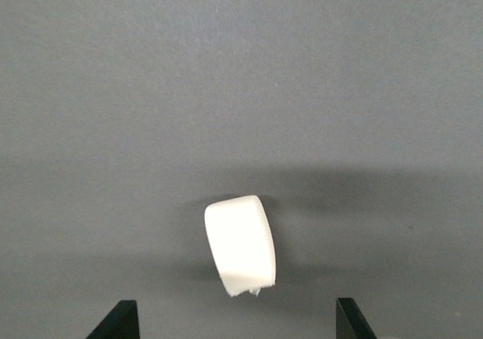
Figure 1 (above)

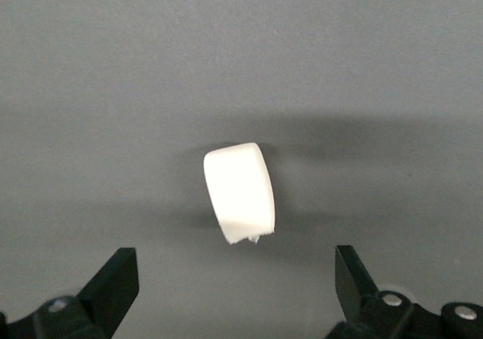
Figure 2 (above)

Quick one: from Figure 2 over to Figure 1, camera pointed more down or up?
up
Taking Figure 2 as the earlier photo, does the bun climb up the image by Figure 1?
no
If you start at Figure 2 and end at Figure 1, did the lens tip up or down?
up
